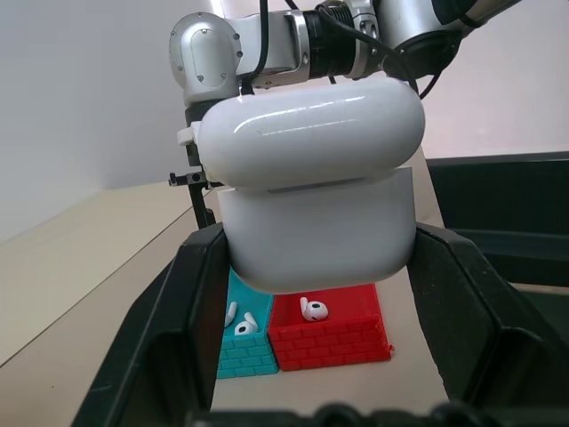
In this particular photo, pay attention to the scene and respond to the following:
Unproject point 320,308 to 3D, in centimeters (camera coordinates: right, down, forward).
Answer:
(2.6, 6.8, 25.6)

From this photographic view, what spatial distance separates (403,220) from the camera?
0.085m

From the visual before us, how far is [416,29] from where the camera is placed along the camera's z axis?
28.2 centimetres

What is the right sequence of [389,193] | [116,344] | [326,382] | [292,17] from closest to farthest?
[116,344], [389,193], [326,382], [292,17]

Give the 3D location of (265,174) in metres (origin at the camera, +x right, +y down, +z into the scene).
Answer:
(-0.004, -0.009, 0.077)

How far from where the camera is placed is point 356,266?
88 mm

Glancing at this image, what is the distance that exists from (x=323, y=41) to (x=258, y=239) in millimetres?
262

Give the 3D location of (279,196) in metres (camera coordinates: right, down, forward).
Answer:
(-0.001, -0.005, 0.085)

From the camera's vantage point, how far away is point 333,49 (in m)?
0.301

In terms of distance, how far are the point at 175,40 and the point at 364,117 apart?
0.827 ft

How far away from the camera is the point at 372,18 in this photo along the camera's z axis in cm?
29.4

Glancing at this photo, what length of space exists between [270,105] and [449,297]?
0.181 feet

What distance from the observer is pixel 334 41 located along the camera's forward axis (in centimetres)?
29.8

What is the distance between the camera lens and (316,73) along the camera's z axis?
314 mm

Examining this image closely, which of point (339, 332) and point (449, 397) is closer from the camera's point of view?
point (449, 397)

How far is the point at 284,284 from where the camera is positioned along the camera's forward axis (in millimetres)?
91

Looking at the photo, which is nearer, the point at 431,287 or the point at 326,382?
the point at 431,287

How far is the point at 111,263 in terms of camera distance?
45.8cm

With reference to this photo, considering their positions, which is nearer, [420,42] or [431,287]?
[431,287]

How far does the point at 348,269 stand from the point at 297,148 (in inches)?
1.36

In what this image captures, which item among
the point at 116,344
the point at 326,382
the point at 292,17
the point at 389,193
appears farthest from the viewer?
the point at 292,17

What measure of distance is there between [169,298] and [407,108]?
0.061 m

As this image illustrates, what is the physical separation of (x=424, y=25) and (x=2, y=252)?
753mm
